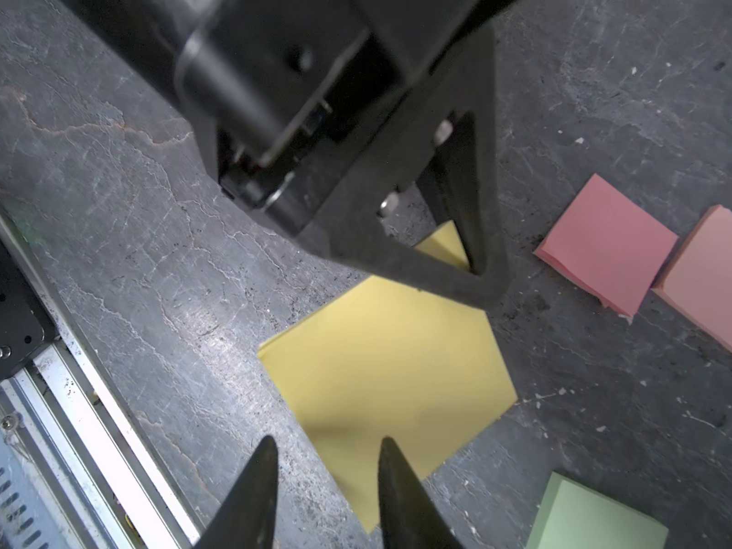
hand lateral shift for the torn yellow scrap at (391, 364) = 2 cm right
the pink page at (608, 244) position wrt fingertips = 21 cm right, 0 cm up, 16 cm forward
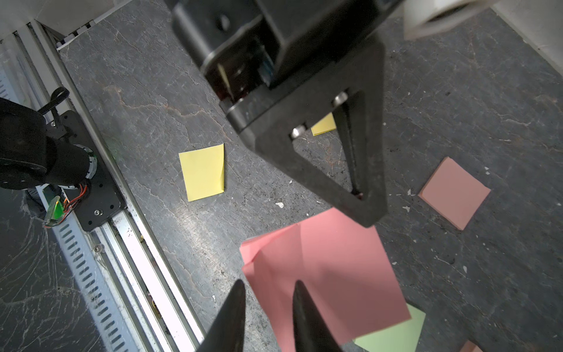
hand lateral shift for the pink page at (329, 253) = 3 cm right
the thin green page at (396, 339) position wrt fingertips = 17 cm right, 22 cm down, 9 cm forward
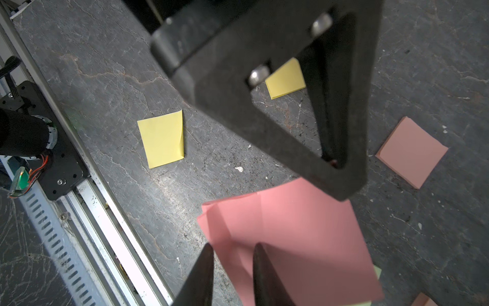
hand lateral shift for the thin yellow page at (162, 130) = 12 cm left
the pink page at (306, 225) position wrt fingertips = 3 cm right, 2 cm up, 0 cm back
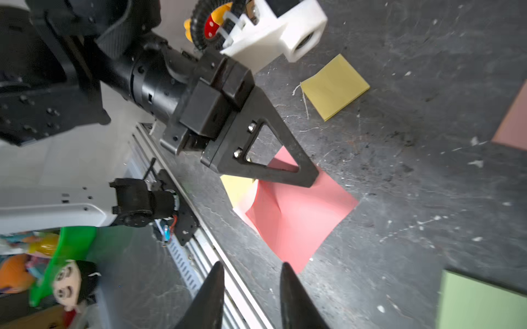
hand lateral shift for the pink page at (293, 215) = 3 cm right
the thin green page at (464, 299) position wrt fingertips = 23 cm right, 13 cm down, 6 cm forward
